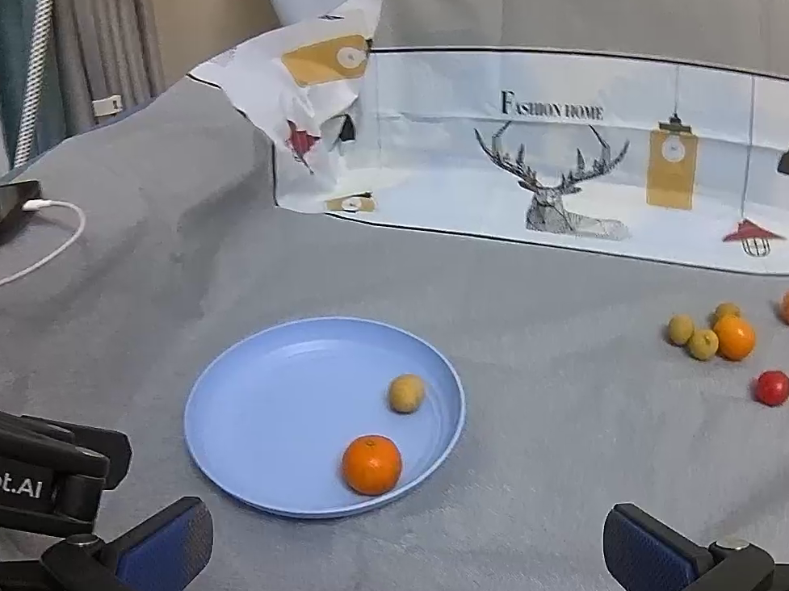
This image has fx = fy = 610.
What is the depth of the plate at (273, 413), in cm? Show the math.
Actual size ≈ 19.2 cm
Edges: (186, 437), (463, 398)
Apparent size = √((463 - 186)² + (437 - 398)²) = 280 px
Depth = focal length · actual size / apparent size = 610 · 19.2 / 280 = 41.8 cm
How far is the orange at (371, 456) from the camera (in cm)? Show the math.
Actual size ≈ 3.8 cm
Edges: (371, 434), (371, 495)
Apparent size = 495 - 434 = 61 px
Depth = focal length · actual size / apparent size = 610 · 3.8 / 61 = 38.0 cm
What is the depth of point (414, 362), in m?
0.46
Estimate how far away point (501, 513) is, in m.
0.36
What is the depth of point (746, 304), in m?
0.52
